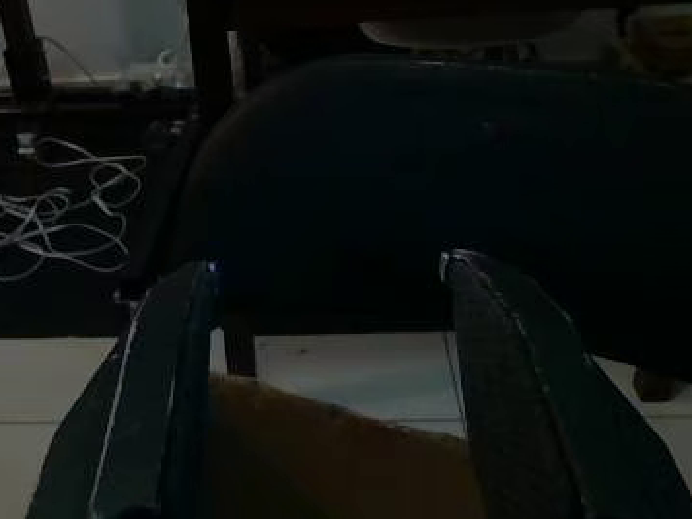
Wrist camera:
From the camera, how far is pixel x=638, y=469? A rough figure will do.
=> About 8 centimeters
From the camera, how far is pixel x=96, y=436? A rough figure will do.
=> About 7 centimeters
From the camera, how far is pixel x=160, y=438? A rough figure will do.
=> About 7 centimeters
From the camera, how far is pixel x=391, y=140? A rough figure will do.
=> About 53 centimeters
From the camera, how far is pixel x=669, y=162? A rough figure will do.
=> About 50 centimeters
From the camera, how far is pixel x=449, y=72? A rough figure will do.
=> About 53 centimeters
